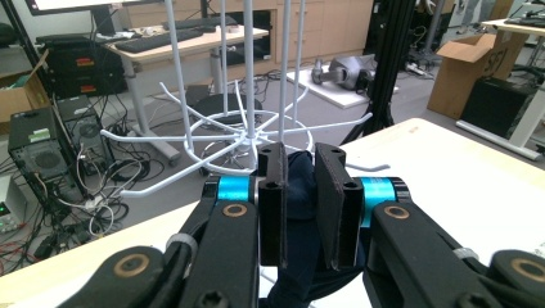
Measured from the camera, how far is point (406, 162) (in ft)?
1.784

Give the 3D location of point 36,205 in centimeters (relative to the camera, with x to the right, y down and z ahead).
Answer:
(-114.1, 25.1, 133.7)

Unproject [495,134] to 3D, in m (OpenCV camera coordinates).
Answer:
(1.476, -0.133, 1.833)

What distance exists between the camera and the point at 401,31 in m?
1.279

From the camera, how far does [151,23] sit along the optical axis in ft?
6.837

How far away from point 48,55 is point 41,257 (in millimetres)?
1676

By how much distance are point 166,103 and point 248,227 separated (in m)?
2.436

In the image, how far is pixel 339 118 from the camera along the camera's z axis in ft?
6.885

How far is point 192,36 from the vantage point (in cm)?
142.3

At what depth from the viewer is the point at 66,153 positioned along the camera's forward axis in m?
1.233

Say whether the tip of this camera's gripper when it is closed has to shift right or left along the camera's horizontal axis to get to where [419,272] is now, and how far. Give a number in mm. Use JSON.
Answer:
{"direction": "right", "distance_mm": 17}

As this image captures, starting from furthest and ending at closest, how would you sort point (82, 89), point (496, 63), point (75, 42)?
1. point (82, 89)
2. point (75, 42)
3. point (496, 63)

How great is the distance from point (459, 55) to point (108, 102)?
263.4 cm

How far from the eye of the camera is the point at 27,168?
1.157 meters

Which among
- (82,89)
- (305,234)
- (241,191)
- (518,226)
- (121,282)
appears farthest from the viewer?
(82,89)

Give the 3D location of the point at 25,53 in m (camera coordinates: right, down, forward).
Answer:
(-1.846, -0.753, 2.066)

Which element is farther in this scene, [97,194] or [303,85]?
[303,85]

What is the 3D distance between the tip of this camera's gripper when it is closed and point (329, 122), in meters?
1.991

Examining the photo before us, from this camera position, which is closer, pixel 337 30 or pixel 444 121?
pixel 444 121

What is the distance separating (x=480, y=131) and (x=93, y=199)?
2.382 meters

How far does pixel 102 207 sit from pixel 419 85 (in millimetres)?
2751

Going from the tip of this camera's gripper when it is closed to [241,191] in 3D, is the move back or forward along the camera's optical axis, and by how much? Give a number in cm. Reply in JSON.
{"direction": "back", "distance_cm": 3.0}

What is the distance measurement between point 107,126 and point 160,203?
35.72 inches

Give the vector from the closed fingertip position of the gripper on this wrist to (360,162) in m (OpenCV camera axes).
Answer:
(0.162, 0.009, 0.431)

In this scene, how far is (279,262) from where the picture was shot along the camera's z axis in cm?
8.4

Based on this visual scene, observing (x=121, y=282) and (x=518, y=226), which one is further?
(x=518, y=226)

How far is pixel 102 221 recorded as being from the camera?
4.064ft
